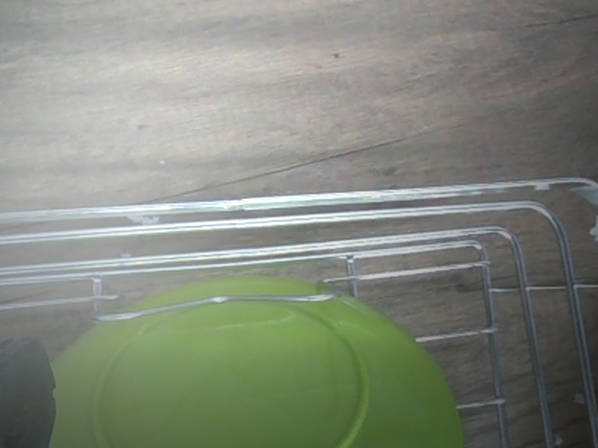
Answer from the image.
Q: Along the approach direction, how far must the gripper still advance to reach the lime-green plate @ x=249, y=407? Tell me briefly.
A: 6.3 cm forward.
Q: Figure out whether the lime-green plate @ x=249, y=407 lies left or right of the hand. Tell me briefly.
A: Left, judging by the image.
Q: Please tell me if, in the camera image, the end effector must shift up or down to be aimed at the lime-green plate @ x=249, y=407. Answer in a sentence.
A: It's down.
